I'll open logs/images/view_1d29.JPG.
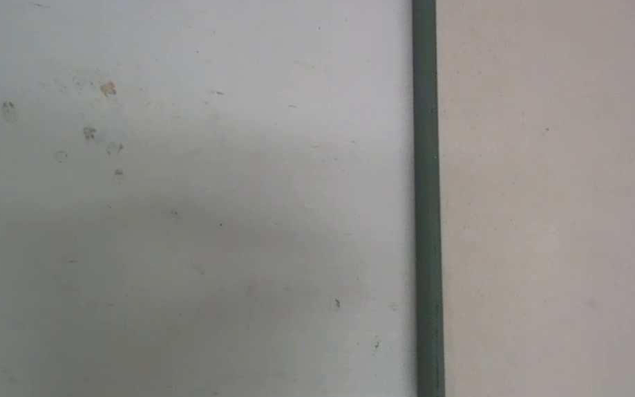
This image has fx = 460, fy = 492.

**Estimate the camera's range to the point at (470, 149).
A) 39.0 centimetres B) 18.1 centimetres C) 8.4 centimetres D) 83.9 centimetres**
B

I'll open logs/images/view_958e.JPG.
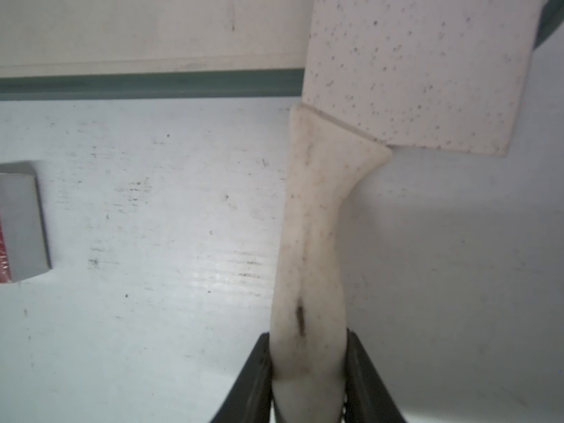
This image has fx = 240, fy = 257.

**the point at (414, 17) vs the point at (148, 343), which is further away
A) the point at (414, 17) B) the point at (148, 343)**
B

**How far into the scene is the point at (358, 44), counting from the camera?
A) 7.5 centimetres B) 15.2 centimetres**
A

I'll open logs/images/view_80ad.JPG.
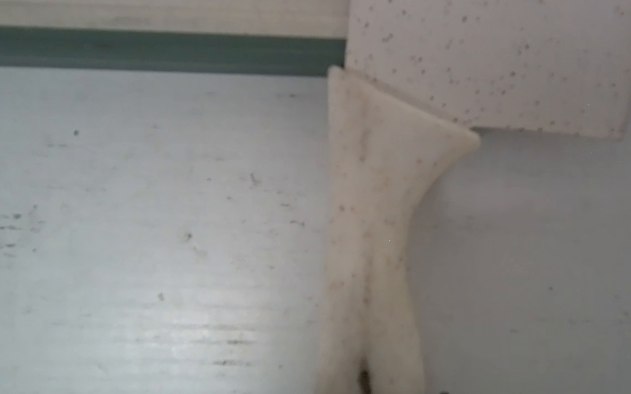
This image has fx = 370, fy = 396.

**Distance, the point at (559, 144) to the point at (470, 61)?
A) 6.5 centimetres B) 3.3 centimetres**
B

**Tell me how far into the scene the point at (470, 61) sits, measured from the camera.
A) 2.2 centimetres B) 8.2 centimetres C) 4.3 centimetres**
B

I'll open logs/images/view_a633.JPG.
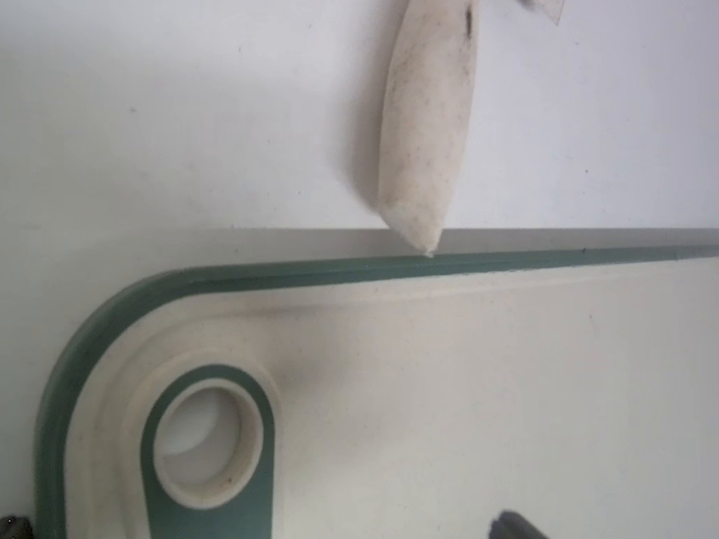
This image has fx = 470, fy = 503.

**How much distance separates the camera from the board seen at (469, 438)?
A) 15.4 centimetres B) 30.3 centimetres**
A

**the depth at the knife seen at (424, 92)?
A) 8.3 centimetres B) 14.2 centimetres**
B

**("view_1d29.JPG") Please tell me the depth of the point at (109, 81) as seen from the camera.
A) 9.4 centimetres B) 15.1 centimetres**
B

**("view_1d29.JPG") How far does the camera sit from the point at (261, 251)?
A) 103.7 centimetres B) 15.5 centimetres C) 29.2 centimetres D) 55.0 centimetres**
B

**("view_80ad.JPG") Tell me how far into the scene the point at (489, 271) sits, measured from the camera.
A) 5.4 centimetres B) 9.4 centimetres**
B

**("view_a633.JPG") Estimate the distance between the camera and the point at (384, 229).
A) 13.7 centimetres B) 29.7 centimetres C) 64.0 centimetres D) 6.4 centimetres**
A

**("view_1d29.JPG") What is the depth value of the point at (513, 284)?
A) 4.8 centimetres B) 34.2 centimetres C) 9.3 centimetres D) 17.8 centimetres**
D

